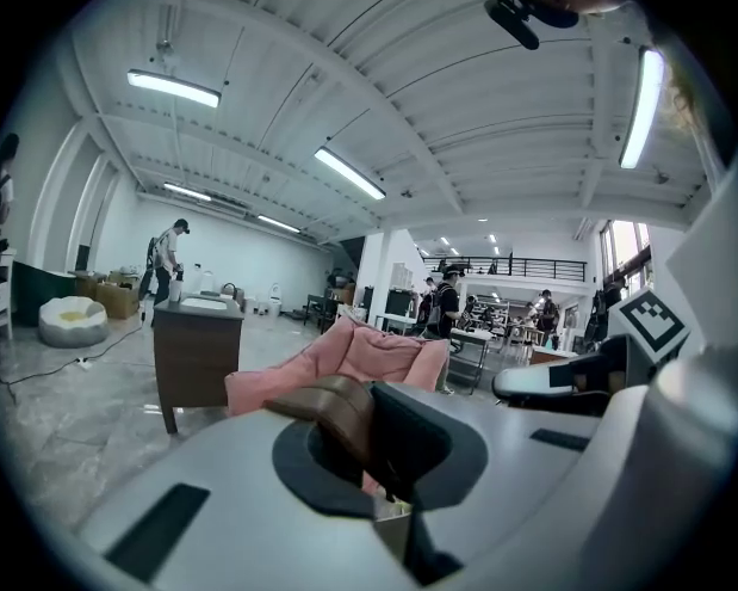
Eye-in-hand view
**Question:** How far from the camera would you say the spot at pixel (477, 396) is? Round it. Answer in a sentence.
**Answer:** The spot at pixel (477, 396) has a depth from the camera of 191 cm.

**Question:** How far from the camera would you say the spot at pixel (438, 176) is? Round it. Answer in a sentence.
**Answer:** The spot at pixel (438, 176) has a depth from the camera of 200 cm.

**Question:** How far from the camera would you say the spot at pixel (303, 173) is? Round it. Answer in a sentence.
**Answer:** The spot at pixel (303, 173) has a depth from the camera of 261 cm.

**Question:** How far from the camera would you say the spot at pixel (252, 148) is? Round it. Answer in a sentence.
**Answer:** The spot at pixel (252, 148) has a depth from the camera of 195 cm.

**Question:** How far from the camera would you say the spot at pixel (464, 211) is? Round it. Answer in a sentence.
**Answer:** The spot at pixel (464, 211) has a depth from the camera of 262 cm.

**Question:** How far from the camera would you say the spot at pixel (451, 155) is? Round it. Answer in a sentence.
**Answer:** The spot at pixel (451, 155) has a depth from the camera of 176 cm.

